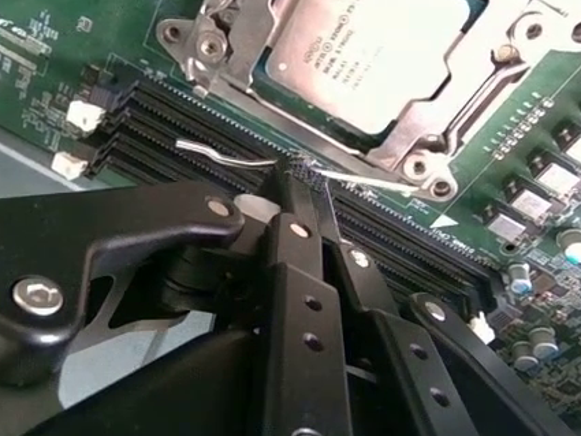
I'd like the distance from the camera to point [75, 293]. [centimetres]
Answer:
Roughly 7.5 centimetres from the viewpoint.
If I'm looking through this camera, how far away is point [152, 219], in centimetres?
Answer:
I'd say 10.1 centimetres.
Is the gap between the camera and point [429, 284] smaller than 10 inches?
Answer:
Yes.
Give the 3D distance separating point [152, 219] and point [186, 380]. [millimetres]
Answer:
They're about 36 millimetres apart.
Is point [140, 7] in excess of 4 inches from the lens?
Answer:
Yes.
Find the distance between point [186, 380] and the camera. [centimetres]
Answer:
Maybe 7.5 centimetres.
